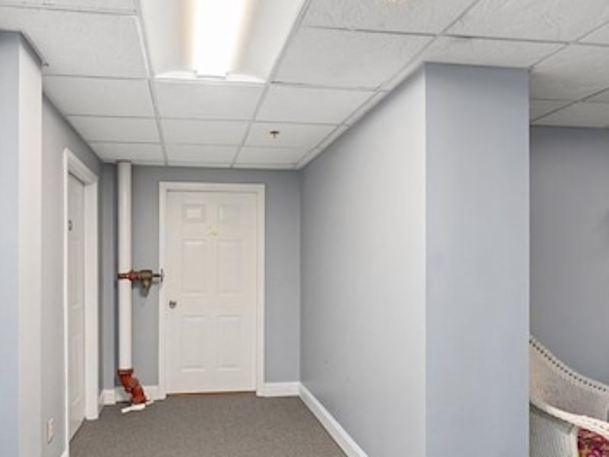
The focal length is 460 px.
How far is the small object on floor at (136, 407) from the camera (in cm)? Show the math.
Edge pixels: (121, 409), (153, 403)
True size: about 29.3 cm
Size in the image = sqrt((153 - 121)^2 + (409 - 403)^2) = 33 px
Depth = focal length * true size / size in the image = 460 * 29.3 / 33 = 408.4 cm
